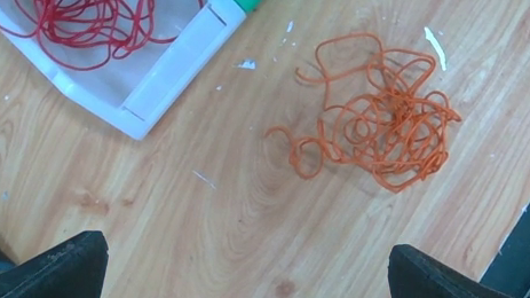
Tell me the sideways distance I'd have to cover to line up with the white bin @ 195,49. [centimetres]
4.0 cm to the left

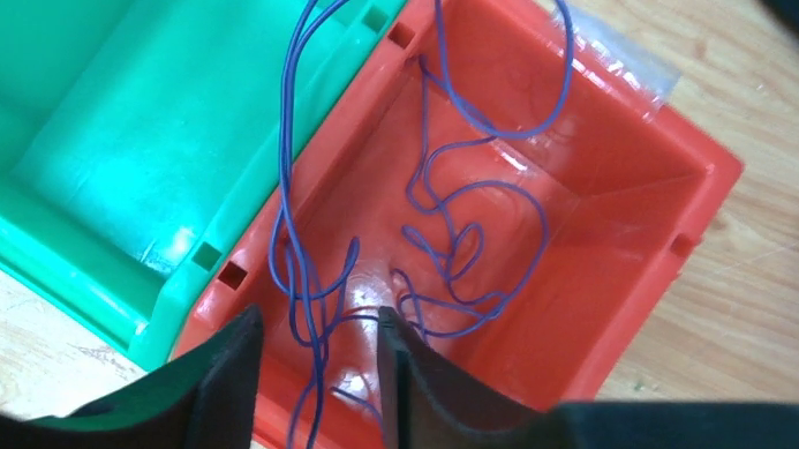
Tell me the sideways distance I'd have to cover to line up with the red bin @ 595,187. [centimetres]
11.4 cm to the right

